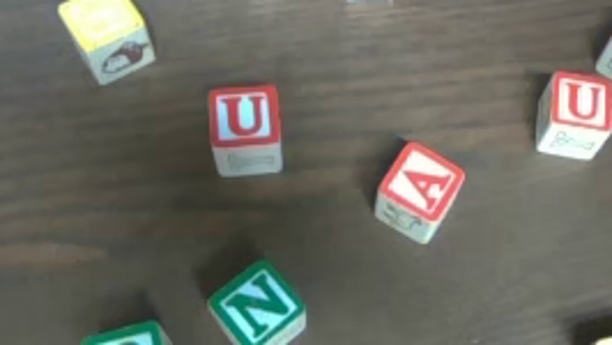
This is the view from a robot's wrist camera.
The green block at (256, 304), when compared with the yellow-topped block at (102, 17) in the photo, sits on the right.
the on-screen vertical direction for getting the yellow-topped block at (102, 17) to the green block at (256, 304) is down
